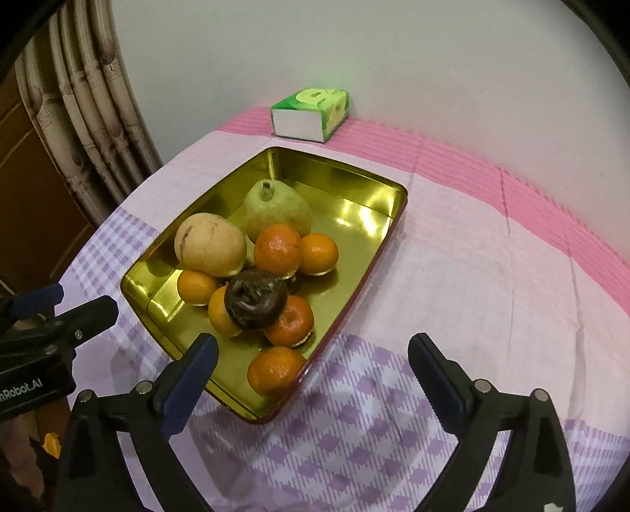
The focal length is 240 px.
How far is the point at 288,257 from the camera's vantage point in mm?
169

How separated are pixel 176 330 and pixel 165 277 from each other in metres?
0.059

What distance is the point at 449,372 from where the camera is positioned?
0.067m

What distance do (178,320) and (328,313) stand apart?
0.452 feet

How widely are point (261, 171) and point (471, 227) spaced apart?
0.265m

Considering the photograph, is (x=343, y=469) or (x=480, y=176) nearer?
(x=343, y=469)

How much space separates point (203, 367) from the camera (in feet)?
0.285

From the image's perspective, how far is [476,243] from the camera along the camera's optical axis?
0.234 meters

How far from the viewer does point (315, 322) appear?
0.194 m

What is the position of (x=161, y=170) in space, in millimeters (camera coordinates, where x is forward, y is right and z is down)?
(351, -276, -176)

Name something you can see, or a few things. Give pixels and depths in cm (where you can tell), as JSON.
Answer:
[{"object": "green tissue box", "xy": [311, 114], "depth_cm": 32.1}, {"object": "tan melon", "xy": [211, 244], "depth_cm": 17.2}, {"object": "pear", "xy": [278, 207], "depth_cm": 18.9}, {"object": "gold tray", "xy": [375, 251]}, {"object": "tangerines", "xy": [289, 319], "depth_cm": 16.4}]

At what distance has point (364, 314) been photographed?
0.642ft

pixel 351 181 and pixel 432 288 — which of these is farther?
pixel 351 181

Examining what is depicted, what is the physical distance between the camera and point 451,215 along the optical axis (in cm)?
25.8

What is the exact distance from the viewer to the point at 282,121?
13.70 inches

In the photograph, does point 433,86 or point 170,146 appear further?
point 170,146

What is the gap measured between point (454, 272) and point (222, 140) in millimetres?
437

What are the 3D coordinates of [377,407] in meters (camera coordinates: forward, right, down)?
(0.153, 0.047, 0.102)
